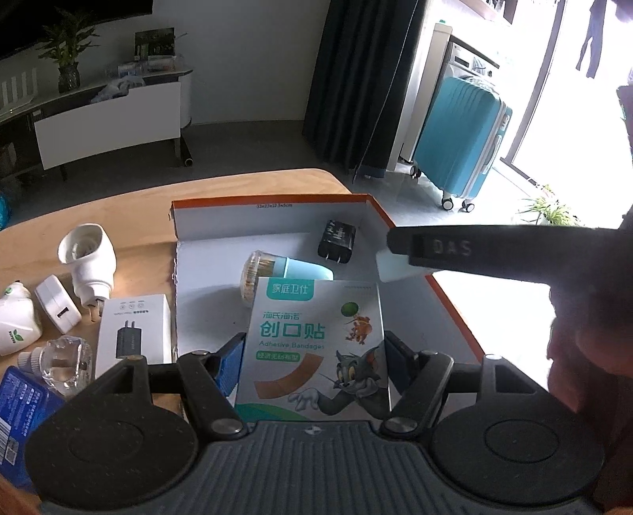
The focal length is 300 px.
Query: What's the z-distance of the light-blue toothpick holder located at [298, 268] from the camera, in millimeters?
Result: Around 232 mm.
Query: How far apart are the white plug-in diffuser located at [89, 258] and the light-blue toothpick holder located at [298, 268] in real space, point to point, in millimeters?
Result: Around 180 mm.
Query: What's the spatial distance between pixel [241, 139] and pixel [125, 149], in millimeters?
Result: Around 629 mm.
